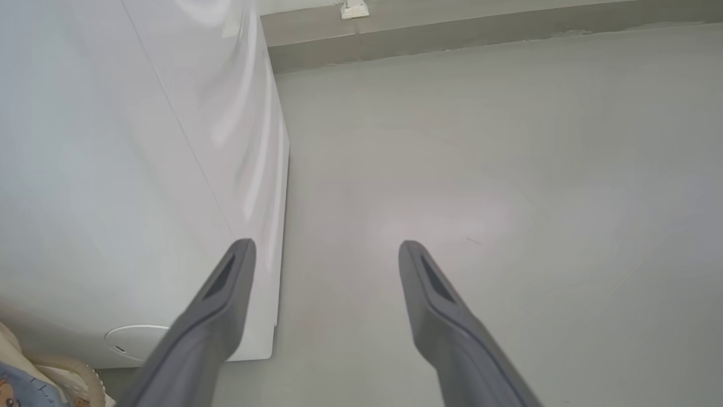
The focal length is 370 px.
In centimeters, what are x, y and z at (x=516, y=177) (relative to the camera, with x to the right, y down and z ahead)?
(25.6, -4.3, 64.7)

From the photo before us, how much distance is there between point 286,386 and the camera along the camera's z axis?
41.2 cm

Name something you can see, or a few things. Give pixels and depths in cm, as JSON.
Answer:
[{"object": "low kerb", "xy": [510, 7], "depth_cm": 97.6}]

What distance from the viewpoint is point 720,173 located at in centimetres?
62.7

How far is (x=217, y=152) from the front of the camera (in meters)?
0.289

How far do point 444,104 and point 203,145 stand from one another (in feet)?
2.137

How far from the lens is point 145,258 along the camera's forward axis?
25.5 centimetres

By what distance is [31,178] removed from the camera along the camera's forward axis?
7.59 inches

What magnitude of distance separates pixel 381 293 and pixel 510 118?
1.557 ft

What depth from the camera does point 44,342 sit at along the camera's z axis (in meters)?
0.337

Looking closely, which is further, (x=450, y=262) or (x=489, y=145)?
(x=489, y=145)

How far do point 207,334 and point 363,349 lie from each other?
15.96 inches

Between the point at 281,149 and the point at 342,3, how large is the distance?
0.654 m

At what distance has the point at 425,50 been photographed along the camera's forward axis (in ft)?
3.240

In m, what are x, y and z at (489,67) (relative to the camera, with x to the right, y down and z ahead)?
(0.295, -0.319, 0.913)

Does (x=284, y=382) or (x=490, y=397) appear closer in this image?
(x=490, y=397)

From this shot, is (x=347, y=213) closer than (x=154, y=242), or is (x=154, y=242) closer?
(x=154, y=242)

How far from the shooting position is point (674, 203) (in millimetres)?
588
